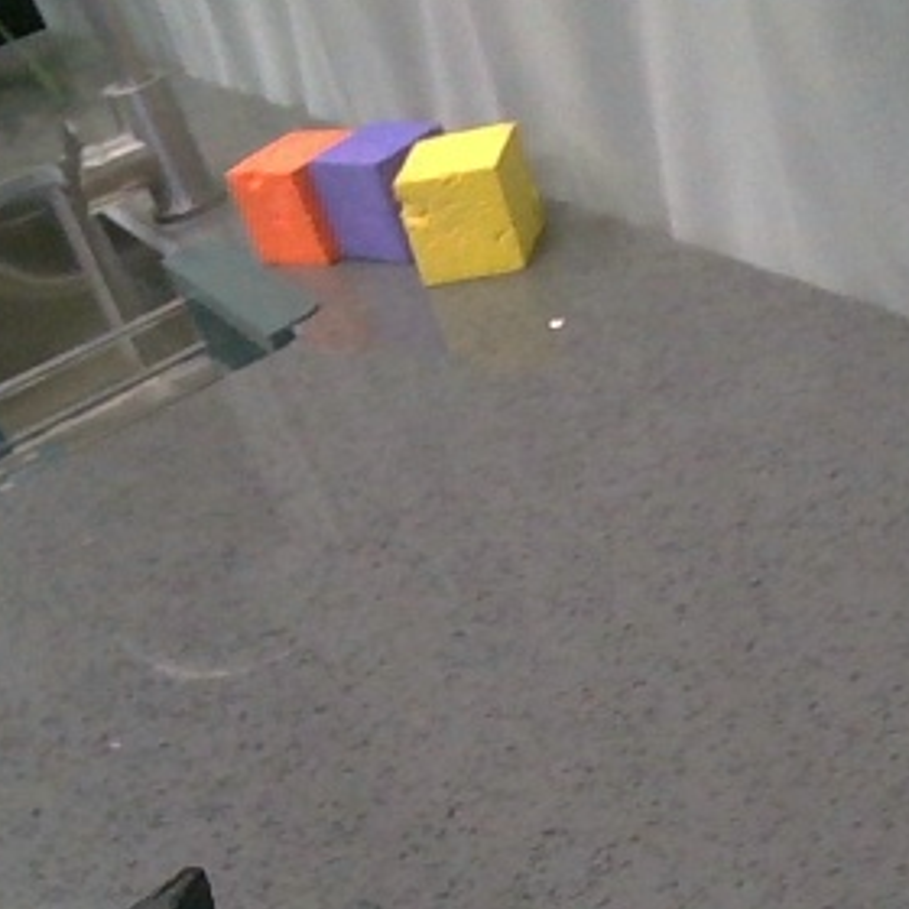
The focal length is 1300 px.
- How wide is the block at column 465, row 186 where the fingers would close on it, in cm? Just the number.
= 7.4
